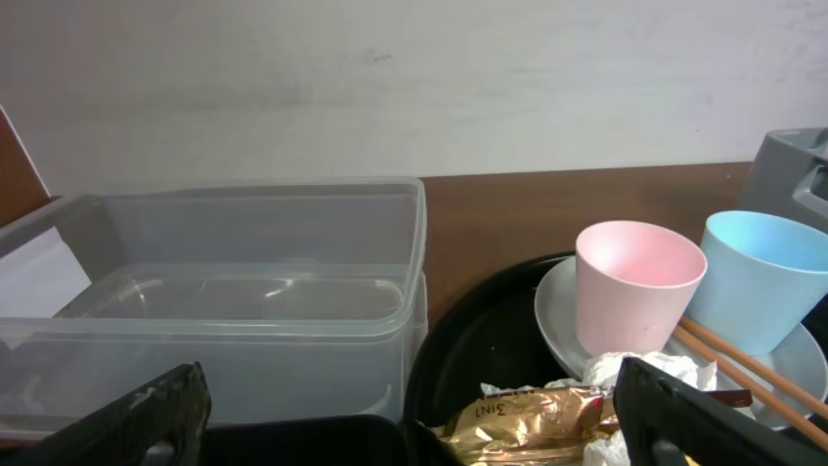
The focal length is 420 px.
**Because of the pale round plate at pixel (795, 360), which side of the frame is the safe lane, right or left?**
left

**To tap the light blue cup at pixel (763, 286) on the edge nearest to the gripper, which edge should the gripper aim for, right or left as seen by the camera?**
left

**Suppose the planner flips the frame vertically. Which side, left or right, holds the pale round plate at pixel (795, 360)?**
right

